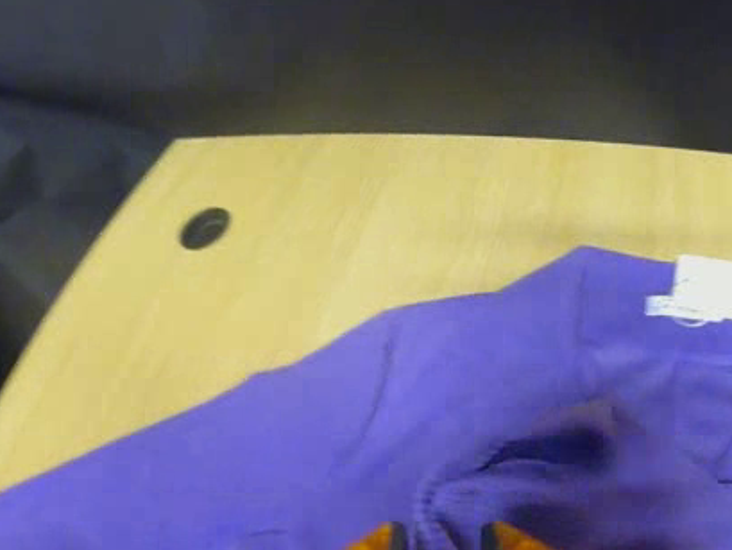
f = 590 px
nearer item, the wooden table at (383,206) vs the purple long-sleeved garment at (704,439): the purple long-sleeved garment
nearer item, point (229,70) vs point (242,13): point (242,13)
nearer item, point (632,425) vs point (97,38): point (632,425)
nearer item, point (265,63) vs point (229,412): point (229,412)
distance from camera to point (577,355): 0.326 metres
dist point (229,412) to the wooden table at (383,206): 0.229 metres
